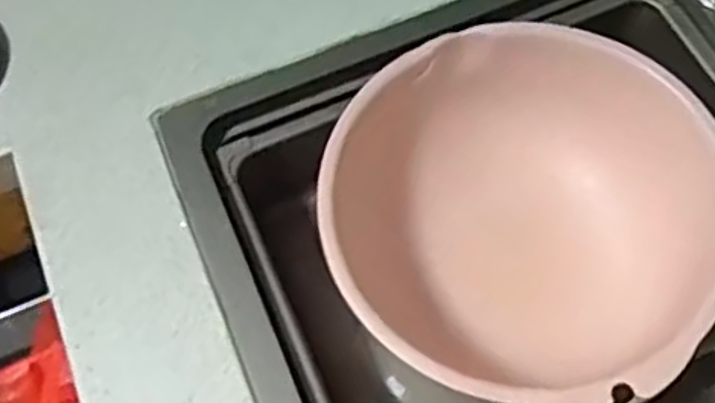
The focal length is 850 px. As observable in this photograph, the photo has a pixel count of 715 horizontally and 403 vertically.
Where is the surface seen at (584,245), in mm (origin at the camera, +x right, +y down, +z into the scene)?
(158, 31, 589)

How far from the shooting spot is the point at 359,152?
56.8cm

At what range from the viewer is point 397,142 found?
58.1 centimetres

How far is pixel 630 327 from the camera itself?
57.5 cm

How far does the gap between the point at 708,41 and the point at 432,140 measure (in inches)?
8.59

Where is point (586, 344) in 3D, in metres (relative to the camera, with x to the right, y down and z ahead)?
(0.155, 0.097, 0.579)

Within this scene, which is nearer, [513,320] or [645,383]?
[645,383]

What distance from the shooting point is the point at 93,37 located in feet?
2.145

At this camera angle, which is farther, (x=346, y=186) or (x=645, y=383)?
(x=346, y=186)

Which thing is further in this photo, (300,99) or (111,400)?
(300,99)

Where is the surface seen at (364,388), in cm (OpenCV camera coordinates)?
(0.5, 12.4, 57.8)

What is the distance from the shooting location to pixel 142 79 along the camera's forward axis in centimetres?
61.7

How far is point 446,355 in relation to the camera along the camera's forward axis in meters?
0.576

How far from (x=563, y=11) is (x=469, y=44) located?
9.4 centimetres

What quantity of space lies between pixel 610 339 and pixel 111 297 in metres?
0.326

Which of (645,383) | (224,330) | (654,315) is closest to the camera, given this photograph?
(645,383)

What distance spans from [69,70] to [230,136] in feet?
0.474

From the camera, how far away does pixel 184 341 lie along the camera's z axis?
0.517m

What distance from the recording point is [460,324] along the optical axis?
582 mm

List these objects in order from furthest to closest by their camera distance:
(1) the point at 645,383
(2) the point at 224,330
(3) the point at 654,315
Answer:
1. (3) the point at 654,315
2. (2) the point at 224,330
3. (1) the point at 645,383

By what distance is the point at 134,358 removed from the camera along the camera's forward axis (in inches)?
20.19

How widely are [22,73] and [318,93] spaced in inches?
8.86

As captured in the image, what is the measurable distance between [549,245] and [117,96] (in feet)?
1.055
